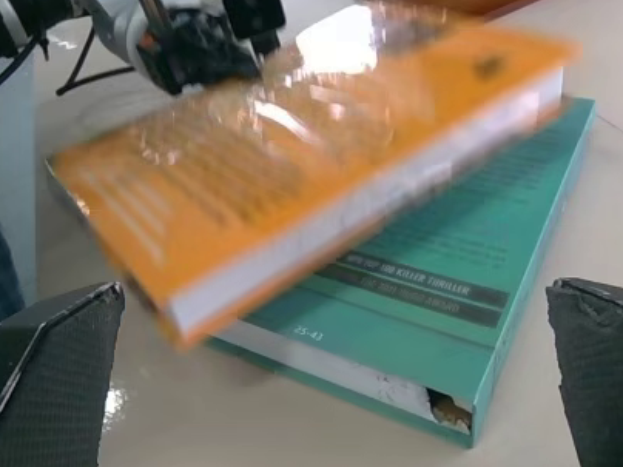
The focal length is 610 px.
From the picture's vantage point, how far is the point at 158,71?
15.41 inches

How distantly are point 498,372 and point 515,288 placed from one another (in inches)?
1.45

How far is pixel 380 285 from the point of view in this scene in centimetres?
28.5

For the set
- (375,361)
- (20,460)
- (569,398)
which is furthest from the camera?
(375,361)

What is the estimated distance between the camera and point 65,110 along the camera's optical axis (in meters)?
0.538

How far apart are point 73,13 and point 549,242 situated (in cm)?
36.3

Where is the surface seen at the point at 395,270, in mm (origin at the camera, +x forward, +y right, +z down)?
(290, 39, 18)

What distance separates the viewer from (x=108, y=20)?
0.413m

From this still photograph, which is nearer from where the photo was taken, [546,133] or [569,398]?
[569,398]

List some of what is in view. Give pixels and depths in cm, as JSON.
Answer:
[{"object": "teal book", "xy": [458, 287], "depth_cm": 27.7}]

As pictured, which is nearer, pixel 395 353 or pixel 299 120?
pixel 395 353

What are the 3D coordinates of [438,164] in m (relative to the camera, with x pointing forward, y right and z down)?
(0.298, 0.061, -0.033)

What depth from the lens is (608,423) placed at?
0.084 meters

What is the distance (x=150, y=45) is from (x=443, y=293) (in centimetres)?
24.7

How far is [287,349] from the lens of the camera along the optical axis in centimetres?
27.5

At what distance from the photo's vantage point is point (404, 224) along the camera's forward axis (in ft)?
1.026

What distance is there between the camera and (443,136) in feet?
0.952

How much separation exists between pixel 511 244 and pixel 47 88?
48.5 centimetres
